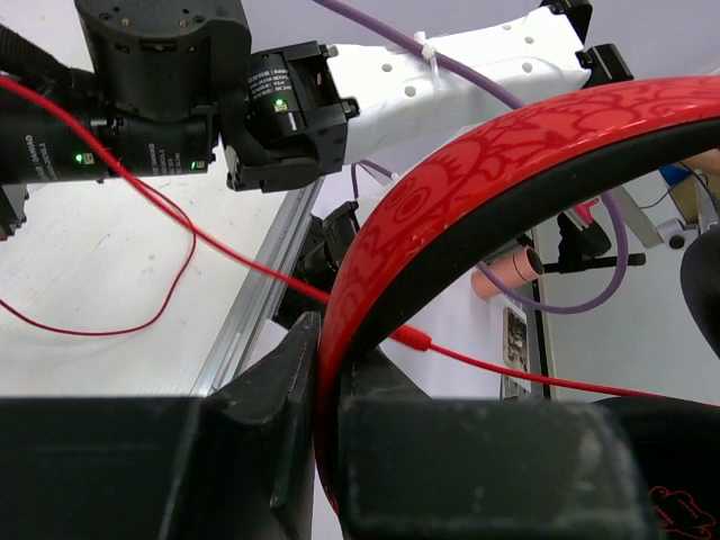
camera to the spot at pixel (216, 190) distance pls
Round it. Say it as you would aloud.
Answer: Fifty-nine centimetres.
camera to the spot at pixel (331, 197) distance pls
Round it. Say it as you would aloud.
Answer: Seventy-five centimetres.
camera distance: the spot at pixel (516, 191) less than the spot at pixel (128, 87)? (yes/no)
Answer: Yes.
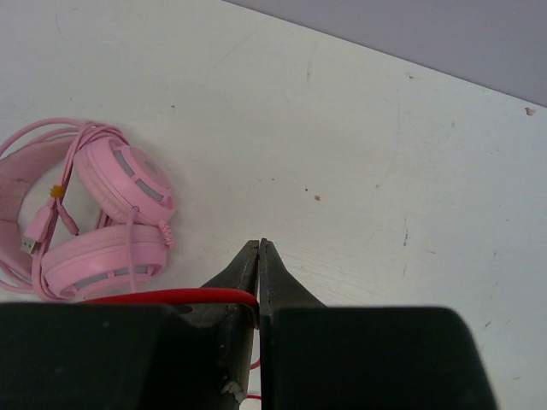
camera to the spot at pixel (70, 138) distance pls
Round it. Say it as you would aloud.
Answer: Thirty-four centimetres.
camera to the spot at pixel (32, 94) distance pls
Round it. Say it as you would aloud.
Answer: Forty-one centimetres.
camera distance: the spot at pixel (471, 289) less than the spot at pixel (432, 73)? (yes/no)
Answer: Yes.
